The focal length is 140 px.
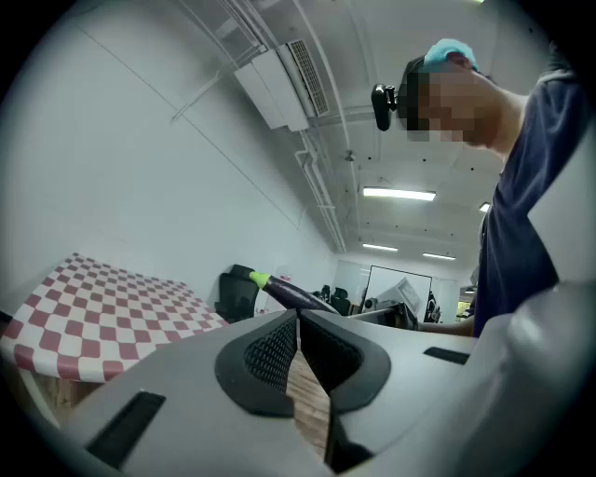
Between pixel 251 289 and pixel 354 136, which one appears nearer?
pixel 251 289

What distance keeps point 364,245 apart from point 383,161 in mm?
3083

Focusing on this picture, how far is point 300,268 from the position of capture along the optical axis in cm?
315.4

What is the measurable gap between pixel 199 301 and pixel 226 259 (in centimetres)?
67.3

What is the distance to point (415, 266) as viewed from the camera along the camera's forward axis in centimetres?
406.7

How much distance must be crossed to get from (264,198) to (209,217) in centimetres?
83.6

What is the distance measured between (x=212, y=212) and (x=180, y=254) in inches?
20.30

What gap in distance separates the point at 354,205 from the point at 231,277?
371.8 cm

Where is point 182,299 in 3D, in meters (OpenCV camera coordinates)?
(-0.798, 0.425, 0.772)

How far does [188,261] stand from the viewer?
3.715 feet

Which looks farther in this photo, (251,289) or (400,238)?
(400,238)

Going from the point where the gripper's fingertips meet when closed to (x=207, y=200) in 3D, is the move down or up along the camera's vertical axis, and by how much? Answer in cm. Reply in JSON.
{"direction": "up", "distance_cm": 42.6}

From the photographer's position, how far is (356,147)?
2145 mm

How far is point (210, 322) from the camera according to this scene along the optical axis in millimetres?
671

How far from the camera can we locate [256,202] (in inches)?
70.89

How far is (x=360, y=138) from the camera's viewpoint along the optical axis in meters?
1.937

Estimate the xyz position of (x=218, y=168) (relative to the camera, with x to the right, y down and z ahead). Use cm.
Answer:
(-80.8, -72.8, 125.1)

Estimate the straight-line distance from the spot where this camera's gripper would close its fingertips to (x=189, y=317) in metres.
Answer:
0.883

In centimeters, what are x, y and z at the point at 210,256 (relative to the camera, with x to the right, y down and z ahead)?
(-90.2, 19.0, 133.9)

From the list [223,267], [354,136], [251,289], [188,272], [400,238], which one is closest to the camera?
[188,272]

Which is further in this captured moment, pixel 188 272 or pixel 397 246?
pixel 397 246

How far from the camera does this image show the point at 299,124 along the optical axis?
1.388 meters

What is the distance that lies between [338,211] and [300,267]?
193.6 cm

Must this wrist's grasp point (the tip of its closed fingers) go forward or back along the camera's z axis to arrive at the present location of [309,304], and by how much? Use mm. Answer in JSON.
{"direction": "forward", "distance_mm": 70}

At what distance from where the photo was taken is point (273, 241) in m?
2.222

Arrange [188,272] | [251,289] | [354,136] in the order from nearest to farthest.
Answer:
[188,272] < [251,289] < [354,136]

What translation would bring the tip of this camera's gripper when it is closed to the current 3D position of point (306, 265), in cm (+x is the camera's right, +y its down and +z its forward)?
(24.0, 62.9, 333.5)
